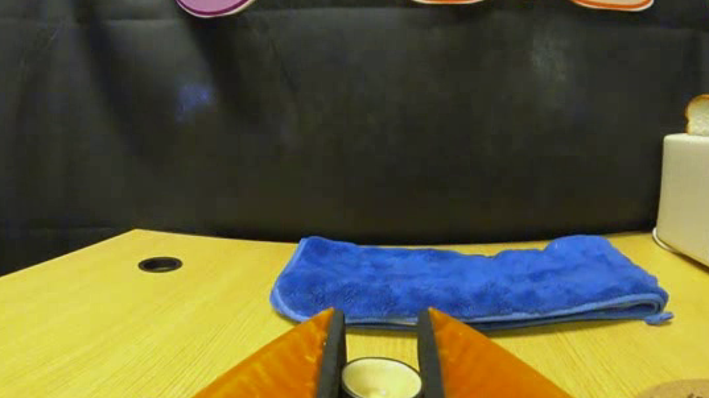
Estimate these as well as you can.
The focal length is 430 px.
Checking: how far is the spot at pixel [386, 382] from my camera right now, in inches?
5.1 inches.
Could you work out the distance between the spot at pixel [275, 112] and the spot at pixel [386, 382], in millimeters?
445 millimeters.
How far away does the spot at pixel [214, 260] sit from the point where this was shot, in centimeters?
50.4 centimeters.
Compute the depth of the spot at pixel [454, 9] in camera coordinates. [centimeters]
42.8 centimeters.
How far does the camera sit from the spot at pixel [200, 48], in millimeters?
511 millimeters.
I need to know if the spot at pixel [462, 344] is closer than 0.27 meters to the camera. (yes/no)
Yes.
